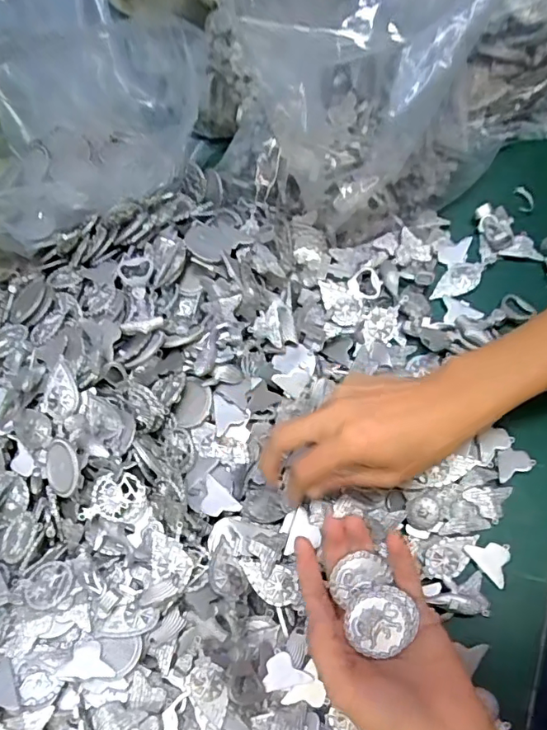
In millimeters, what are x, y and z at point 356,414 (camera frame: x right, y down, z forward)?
(48, 35, 309)

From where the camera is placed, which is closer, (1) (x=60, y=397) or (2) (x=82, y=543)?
(2) (x=82, y=543)

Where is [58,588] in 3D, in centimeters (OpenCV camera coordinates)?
(-14.2, 14.7, 29.8)

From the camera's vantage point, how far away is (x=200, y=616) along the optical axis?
0.30 m

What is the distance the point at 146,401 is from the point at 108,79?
0.41 meters

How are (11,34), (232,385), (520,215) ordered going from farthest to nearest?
1. (11,34)
2. (520,215)
3. (232,385)

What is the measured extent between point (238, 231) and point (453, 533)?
1.013 ft

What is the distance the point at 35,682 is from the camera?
26.6 centimetres

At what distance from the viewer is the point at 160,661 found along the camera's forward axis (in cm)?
29.2

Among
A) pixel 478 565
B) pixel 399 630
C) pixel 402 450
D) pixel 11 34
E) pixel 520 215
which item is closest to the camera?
pixel 399 630

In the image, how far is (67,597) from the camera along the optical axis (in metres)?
0.29

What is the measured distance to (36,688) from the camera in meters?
0.26

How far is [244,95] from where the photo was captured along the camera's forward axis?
565mm

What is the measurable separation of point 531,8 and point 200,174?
0.28 metres

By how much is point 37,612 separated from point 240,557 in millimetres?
138

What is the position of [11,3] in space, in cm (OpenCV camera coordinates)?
(-26.3, -32.9, 61.9)

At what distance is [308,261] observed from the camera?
492 millimetres

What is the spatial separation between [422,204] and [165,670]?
450 millimetres

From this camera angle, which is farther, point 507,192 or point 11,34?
point 11,34

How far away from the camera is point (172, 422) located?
0.38 metres

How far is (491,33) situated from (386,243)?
167 mm

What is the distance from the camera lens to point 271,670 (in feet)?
0.96
